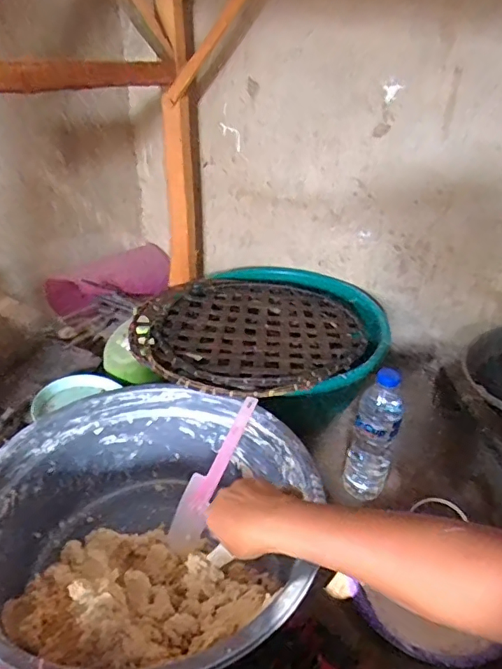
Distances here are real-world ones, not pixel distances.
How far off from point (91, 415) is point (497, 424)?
0.64m

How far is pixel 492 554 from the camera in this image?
380 mm

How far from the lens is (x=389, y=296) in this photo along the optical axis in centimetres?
109.7

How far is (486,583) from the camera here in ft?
1.24

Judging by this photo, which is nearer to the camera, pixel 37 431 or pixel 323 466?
pixel 37 431

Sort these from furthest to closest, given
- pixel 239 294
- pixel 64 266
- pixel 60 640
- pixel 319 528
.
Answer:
pixel 64 266, pixel 239 294, pixel 60 640, pixel 319 528

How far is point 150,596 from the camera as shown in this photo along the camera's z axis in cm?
56.8

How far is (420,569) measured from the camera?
39.8 cm

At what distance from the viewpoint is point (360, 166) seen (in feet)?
3.31

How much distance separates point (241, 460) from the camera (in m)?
0.78

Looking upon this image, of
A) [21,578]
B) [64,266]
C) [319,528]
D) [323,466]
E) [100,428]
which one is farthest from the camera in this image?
[64,266]

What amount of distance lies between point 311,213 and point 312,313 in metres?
0.26

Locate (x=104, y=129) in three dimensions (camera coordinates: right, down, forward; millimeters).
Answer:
(-324, -454, 1128)

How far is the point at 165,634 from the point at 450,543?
1.040 feet

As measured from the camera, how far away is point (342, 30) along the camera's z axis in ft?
2.88

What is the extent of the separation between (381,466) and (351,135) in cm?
61.4

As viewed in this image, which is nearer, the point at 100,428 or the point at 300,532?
the point at 300,532

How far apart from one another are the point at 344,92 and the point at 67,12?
0.56 m

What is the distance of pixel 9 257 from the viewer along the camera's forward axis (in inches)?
40.39

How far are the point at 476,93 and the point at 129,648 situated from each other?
968 millimetres

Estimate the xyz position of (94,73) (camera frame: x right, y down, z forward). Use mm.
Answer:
(-245, -408, 796)

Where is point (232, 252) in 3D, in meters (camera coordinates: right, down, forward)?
(-0.044, -0.196, 1.222)

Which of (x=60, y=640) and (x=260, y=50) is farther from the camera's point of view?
(x=260, y=50)
